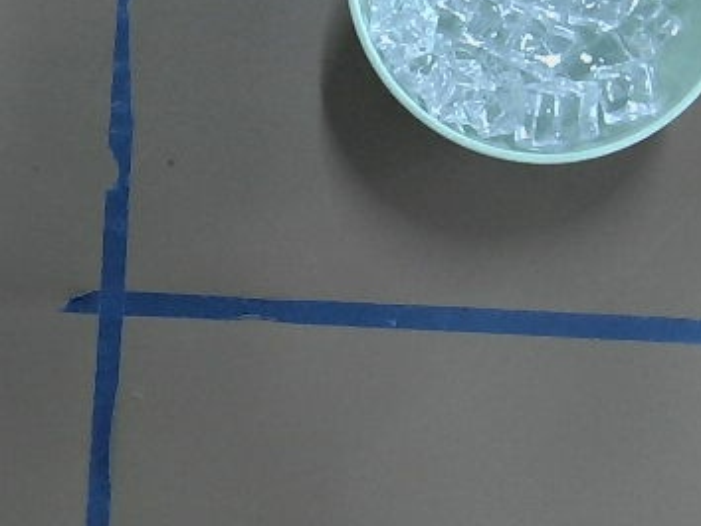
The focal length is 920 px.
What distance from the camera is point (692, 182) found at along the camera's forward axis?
0.372 m

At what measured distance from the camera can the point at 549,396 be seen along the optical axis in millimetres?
371

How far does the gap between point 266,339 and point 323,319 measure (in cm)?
2.4

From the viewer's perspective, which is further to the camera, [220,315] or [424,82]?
[220,315]

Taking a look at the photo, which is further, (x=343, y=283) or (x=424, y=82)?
(x=343, y=283)

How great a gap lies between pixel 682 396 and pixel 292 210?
17.2 cm

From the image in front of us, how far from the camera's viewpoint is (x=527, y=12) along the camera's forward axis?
1.092ft

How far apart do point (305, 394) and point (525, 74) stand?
0.492ft

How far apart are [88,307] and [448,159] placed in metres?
0.157

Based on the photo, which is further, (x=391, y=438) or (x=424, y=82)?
(x=391, y=438)

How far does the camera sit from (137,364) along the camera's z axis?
0.366m

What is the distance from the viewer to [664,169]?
37.1cm

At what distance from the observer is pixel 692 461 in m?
0.373

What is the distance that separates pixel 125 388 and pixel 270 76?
139 mm

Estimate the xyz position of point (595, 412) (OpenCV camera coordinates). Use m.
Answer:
(0.097, 0.059, 0.372)

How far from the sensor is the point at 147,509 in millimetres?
367

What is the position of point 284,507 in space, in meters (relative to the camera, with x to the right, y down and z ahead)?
(-0.027, 0.098, 0.369)

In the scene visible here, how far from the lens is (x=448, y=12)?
1.082ft

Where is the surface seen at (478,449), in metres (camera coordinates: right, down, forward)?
(0.051, 0.075, 0.371)

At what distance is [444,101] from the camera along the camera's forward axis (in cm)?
32.1

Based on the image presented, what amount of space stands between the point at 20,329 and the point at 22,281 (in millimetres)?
19
